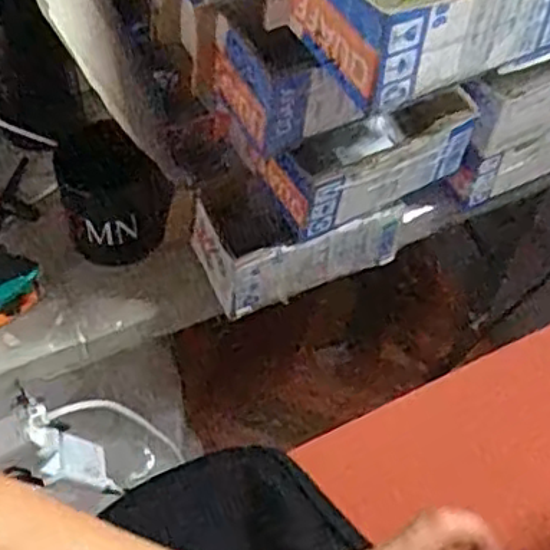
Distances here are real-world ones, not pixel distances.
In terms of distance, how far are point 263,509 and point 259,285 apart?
0.716 feet

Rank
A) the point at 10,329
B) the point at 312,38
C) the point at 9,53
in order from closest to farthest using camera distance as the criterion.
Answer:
the point at 312,38
the point at 10,329
the point at 9,53

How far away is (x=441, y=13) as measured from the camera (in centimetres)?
43.1

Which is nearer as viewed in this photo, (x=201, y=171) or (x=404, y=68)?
(x=404, y=68)

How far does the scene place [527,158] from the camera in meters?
0.737

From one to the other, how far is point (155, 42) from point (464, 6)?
275 millimetres

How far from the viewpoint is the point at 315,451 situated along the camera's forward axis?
485 mm

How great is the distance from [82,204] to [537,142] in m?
0.400

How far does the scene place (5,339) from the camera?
66.6cm

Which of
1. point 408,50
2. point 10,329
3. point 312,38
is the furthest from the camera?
point 10,329

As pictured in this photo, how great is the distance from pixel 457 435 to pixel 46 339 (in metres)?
0.345

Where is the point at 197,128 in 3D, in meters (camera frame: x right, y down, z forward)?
(-0.065, -0.122, 0.683)

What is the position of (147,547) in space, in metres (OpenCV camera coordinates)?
(-0.054, 0.116, 0.360)

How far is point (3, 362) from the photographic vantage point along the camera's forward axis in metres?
0.656

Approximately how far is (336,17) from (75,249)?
335 millimetres

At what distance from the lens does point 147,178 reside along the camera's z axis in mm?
681

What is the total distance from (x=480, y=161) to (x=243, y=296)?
0.753 feet

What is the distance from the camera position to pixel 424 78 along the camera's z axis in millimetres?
465

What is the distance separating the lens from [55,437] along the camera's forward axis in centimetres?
74.9

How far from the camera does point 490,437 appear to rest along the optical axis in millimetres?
488

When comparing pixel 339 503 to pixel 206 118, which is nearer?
pixel 339 503

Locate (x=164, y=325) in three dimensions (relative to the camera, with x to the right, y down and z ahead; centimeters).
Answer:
(-9.3, 4.2, 69.8)
